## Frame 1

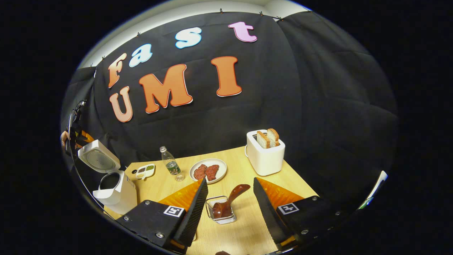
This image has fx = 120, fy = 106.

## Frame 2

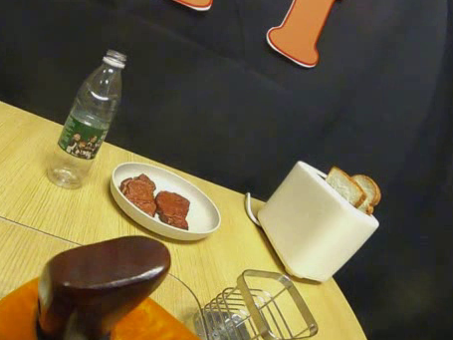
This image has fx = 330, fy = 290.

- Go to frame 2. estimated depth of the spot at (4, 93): 23.8 inches
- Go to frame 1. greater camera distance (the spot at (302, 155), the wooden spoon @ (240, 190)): the spot at (302, 155)
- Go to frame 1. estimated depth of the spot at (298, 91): 28.8 inches
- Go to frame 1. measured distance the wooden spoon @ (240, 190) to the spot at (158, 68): 33.2 inches
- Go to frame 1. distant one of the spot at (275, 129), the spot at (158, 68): the spot at (275, 129)
